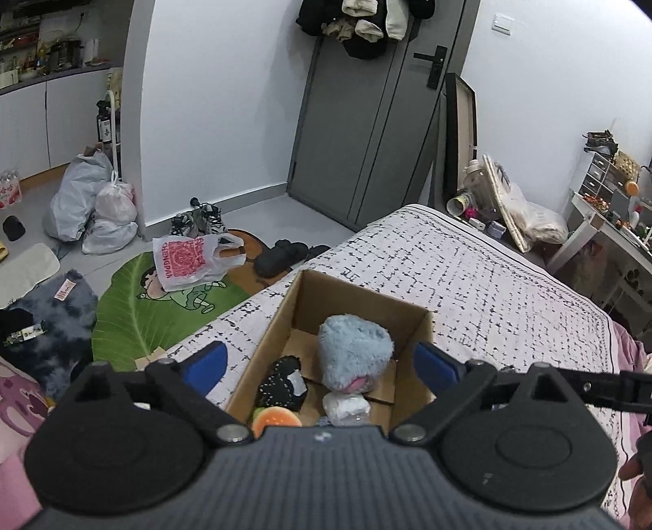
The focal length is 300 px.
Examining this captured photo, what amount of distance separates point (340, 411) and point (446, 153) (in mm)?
873

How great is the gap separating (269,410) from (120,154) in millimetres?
1349

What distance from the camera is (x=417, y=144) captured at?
124.4 centimetres

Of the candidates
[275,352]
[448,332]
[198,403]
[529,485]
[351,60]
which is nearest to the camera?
[529,485]

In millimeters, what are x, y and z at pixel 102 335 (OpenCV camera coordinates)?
(-682, 198, 744)

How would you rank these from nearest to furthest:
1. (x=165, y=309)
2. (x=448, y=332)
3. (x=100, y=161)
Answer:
1. (x=448, y=332)
2. (x=165, y=309)
3. (x=100, y=161)

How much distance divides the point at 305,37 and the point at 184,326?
4.718 ft

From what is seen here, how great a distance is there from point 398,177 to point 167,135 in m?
1.043

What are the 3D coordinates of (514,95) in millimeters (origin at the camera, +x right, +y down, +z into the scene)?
(774, -711, 888)

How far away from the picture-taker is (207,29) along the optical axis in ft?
2.723

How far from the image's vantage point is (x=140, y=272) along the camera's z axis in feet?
3.309

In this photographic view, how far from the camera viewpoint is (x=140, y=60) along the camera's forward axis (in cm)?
74.8

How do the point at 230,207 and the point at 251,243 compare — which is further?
the point at 230,207

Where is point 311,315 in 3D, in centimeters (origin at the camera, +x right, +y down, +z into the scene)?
(-1.4, 5.3, 36.7)

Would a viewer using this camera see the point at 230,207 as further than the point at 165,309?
Yes

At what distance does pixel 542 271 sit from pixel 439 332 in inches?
19.43

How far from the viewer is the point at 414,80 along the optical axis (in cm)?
111.3

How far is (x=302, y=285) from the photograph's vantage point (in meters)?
0.345

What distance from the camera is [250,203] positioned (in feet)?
5.257

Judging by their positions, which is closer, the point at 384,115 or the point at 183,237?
the point at 183,237

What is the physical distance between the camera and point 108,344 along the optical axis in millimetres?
730

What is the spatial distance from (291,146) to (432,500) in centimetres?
177.7

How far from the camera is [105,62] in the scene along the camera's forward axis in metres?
1.289
